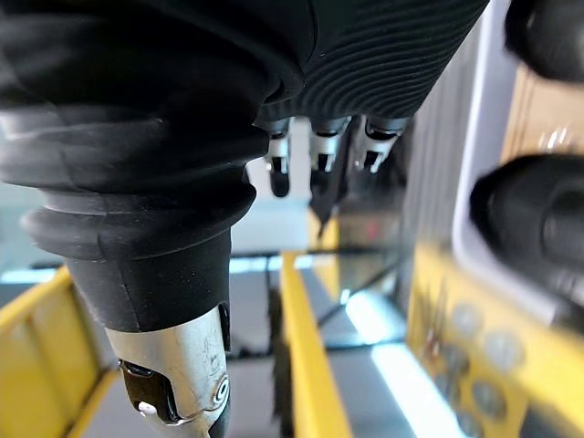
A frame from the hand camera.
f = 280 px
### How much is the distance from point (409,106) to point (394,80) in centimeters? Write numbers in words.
two centimetres

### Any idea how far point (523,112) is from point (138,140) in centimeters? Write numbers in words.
thirty-one centimetres

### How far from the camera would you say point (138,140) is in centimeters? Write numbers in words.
five centimetres

